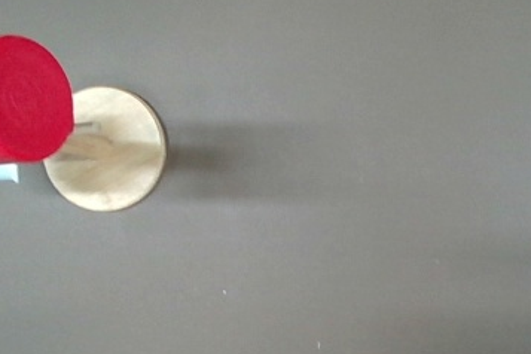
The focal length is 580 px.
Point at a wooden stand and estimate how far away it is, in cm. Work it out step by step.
Pixel: (109, 165)
Edges: (85, 207), (134, 96)
Size in the image = sqrt((134 - 85)^2 + (207 - 96)^2) = 121 px
Actual size: about 12.2 cm
Distance = focal length * actual size / size in the image = 580 * 12.2 / 121 = 58.5 cm
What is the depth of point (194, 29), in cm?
57.5
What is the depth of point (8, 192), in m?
0.591
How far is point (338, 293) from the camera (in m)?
0.577
